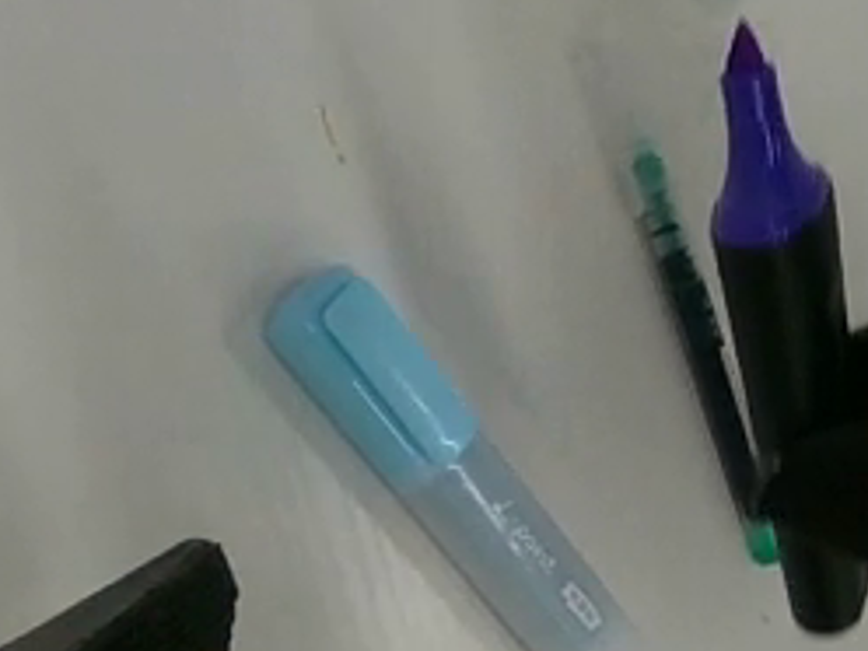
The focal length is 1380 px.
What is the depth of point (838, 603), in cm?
20.8
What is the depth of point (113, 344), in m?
0.253
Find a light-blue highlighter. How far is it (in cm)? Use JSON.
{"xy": [341, 337], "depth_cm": 27.0}
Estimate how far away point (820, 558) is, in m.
0.201
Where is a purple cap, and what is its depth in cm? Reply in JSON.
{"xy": [775, 194], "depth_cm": 17.7}
